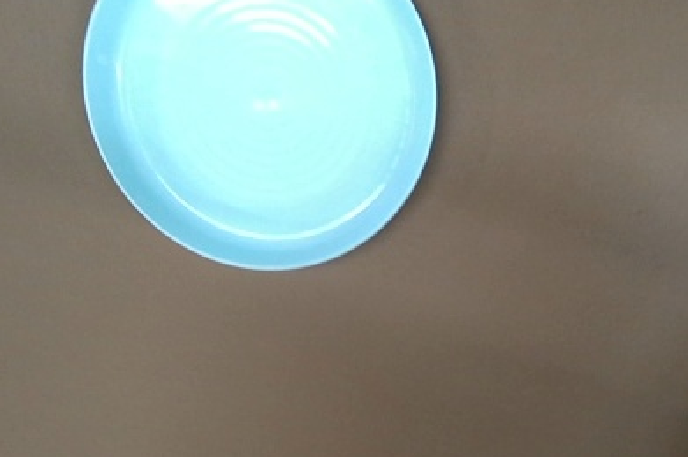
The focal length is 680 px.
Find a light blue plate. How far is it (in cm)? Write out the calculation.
Location: (259, 79)
Edges: (85, 85), (435, 85)
Apparent size = 435 - 85 = 350 px
True size ≈ 18.3 cm
Distance from the camera = focal length × true size / apparent size = 680 × 18.3 / 350 = 35.6 cm
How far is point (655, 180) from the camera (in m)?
0.395
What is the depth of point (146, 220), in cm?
39.3
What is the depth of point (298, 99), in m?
0.371
